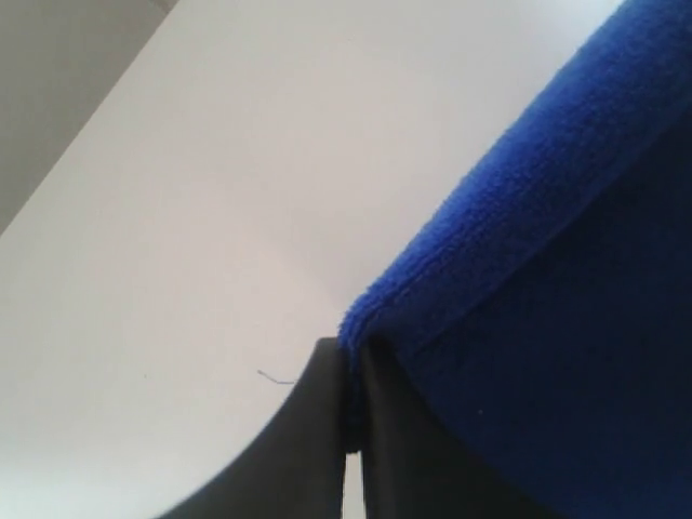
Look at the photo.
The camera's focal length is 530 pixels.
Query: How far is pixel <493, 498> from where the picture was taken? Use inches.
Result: 2.5 in
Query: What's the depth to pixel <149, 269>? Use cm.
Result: 30.1 cm
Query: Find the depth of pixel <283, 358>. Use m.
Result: 0.237 m
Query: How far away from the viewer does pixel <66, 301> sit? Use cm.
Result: 32.6 cm
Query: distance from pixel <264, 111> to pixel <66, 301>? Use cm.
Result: 16.7 cm
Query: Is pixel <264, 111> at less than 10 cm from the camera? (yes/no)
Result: no
